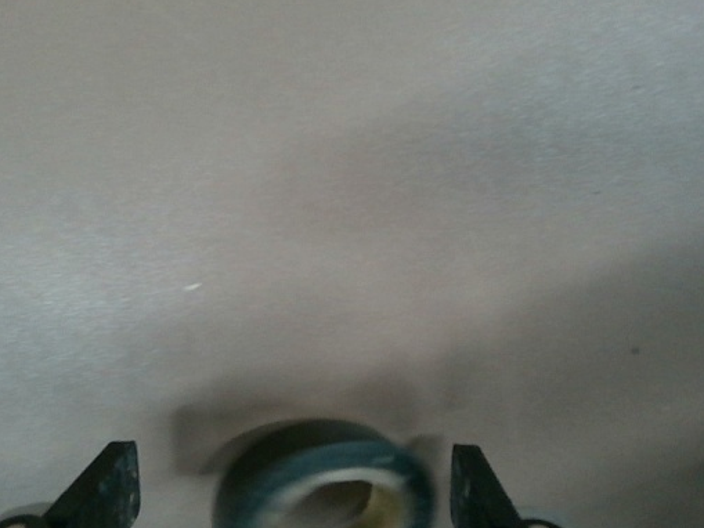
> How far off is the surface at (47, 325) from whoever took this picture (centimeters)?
14.8cm
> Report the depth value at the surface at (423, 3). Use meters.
0.146m
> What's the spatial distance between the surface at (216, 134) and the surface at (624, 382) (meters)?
0.134m
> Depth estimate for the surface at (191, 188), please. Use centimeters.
14.7cm
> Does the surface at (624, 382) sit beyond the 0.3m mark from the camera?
No
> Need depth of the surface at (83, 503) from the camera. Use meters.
0.114m
